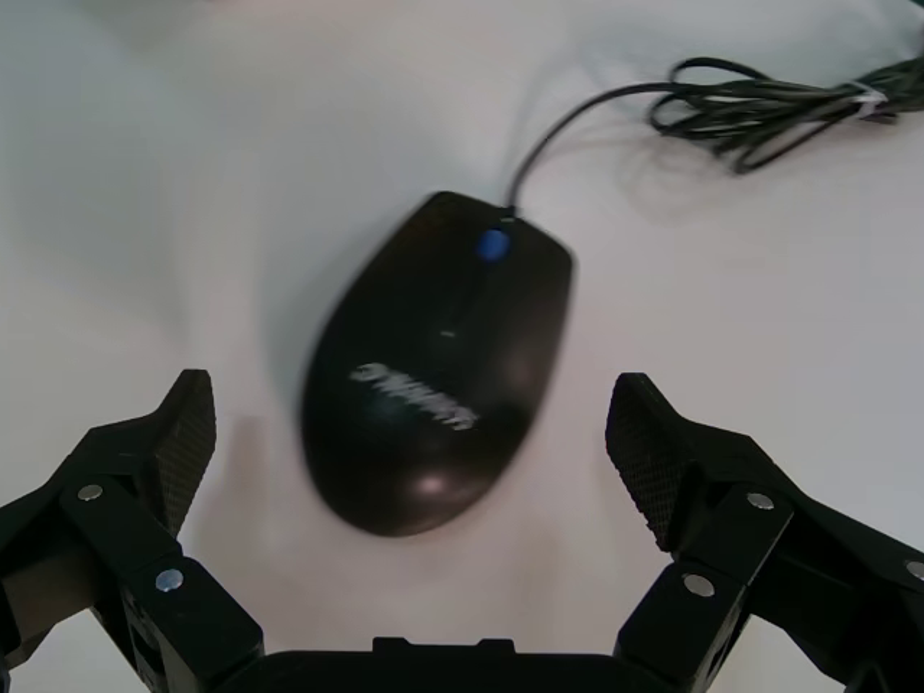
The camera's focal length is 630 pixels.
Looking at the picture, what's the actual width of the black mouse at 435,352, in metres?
Roughly 0.061 metres.
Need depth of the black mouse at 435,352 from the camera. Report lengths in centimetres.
Roughly 16.3 centimetres.
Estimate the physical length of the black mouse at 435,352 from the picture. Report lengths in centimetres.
I make the black mouse at 435,352 about 10.0 centimetres.
